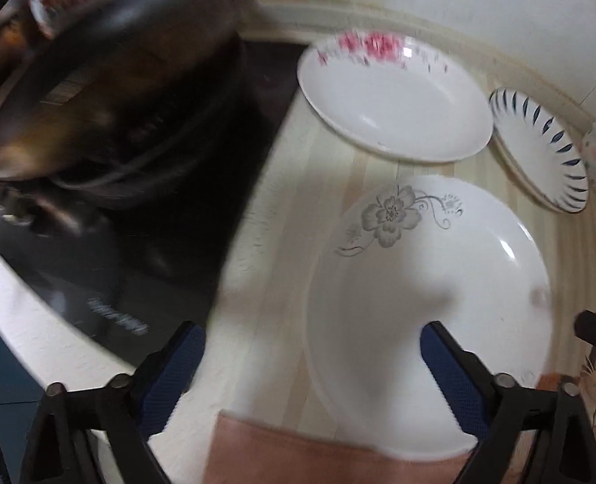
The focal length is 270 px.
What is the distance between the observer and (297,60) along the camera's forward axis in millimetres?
270

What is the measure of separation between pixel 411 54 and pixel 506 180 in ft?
0.638

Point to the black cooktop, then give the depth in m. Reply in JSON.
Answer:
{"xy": [167, 218], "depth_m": 0.205}

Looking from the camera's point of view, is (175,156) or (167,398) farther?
(175,156)

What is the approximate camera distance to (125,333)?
177mm

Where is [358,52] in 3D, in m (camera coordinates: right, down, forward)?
(0.071, -0.233, 0.269)

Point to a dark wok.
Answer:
(100,89)

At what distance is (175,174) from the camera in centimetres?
21.1

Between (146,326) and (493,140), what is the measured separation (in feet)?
1.237

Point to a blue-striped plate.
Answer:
[540, 151]

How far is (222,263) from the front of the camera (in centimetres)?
19.4

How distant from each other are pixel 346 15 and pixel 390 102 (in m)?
0.170

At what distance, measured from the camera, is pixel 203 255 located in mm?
196

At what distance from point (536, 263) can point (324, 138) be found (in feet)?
0.753

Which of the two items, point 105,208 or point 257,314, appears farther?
point 105,208

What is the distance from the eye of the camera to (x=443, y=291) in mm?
183

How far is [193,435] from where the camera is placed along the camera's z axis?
0.506 feet

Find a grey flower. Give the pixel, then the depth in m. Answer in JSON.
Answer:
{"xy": [429, 298], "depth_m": 0.182}

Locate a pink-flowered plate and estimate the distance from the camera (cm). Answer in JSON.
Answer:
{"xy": [393, 107], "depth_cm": 24.2}

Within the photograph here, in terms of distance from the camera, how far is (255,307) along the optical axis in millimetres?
185

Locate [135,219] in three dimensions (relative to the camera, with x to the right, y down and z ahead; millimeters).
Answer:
(-142, -19, 206)

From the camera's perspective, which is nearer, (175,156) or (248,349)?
(248,349)
